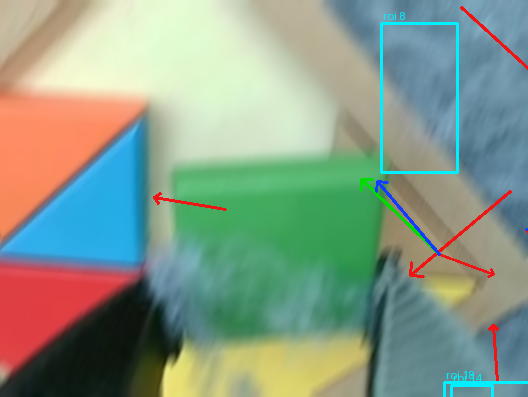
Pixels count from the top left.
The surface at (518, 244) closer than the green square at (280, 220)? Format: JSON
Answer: {"answer": false}
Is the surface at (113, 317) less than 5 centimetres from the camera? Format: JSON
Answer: {"answer": false}
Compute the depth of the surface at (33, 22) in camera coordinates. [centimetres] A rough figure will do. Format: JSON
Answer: {"answer_cm": 11}
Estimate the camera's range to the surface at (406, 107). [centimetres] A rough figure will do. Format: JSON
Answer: {"answer_cm": 12}
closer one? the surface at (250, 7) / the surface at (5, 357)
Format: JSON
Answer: {"answer": "surface at (250, 7)"}
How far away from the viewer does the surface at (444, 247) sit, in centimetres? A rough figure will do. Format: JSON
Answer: {"answer_cm": 13}
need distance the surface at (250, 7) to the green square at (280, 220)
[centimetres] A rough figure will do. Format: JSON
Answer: {"answer_cm": 4}
